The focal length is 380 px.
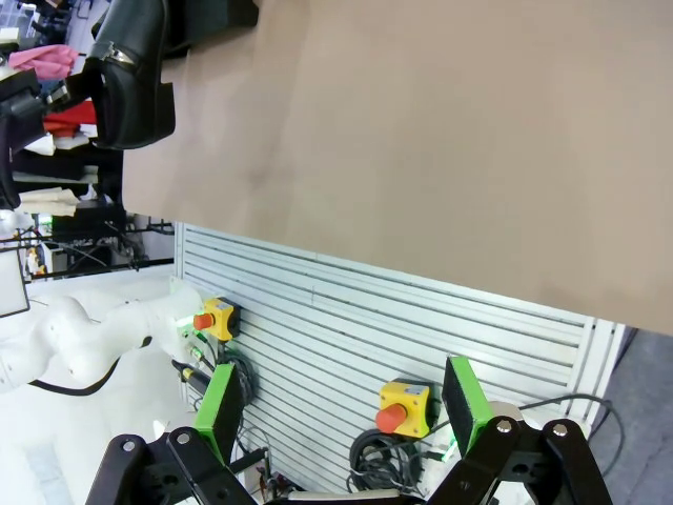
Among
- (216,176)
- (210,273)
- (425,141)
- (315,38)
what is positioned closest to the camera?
(425,141)

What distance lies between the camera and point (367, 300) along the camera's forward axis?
653 mm

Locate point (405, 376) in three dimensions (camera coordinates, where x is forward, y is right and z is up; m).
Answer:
(0.622, 0.116, -0.197)

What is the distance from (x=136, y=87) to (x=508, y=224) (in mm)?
437

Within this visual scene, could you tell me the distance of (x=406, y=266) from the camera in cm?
44.7

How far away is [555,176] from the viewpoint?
1.087 ft

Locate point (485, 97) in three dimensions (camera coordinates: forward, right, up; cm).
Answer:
(36.3, 15.9, 17.4)

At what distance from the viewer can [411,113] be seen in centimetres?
41.8

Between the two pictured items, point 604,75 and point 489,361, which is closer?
point 604,75

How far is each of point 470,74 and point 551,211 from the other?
172mm

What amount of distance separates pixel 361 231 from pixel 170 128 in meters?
0.275

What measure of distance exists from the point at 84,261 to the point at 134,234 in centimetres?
66.5

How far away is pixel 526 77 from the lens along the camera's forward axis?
1.088 ft

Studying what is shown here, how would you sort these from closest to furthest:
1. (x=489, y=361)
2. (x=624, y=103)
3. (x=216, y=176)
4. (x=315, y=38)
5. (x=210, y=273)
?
(x=624, y=103)
(x=315, y=38)
(x=489, y=361)
(x=216, y=176)
(x=210, y=273)

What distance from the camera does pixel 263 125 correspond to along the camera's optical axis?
56.4cm

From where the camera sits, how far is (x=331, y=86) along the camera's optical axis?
0.480 m

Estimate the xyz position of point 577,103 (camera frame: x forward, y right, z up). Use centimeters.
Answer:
(30.4, 23.9, 15.5)

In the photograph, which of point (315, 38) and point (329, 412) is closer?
point (315, 38)

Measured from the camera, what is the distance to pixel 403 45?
1.344 ft

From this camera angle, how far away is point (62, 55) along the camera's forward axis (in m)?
1.420

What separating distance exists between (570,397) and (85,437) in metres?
1.120

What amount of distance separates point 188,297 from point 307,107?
63.1 cm
